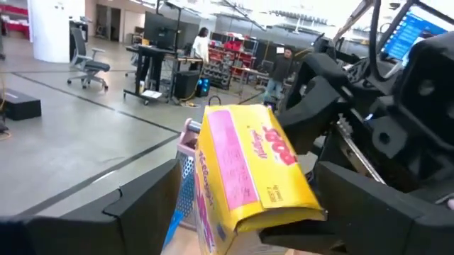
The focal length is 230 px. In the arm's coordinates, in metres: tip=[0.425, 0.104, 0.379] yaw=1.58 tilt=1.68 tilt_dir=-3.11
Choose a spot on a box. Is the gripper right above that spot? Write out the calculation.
Box: at (254, 195)
Going straight down, the gripper lands at: (250, 169)
Offset right in the image ≈ -0.001 m
Offset up in the image ≈ -0.024 m
Image right, in the arm's axes = (cos(yaw), sin(yaw)) = (cos(1.58), sin(1.58)) = (-0.009, 1.000)
Image up, in the arm's axes = (-sin(yaw), cos(yaw)) = (-1.000, -0.009)
Move = offset right × image right + offset up × image up = -0.001 × (-0.009, 1.000) + (-0.024) × (-1.000, -0.009) = (0.024, -0.001) m
Goal = tip + move = (0.425, 0.104) + (0.024, -0.001) = (0.449, 0.103) m
Length of the move = √(0.024² + (-0.001)²) = 0.024 m
Lined up (within 0.02 m)? 0.024 ≥ 0.02, so no
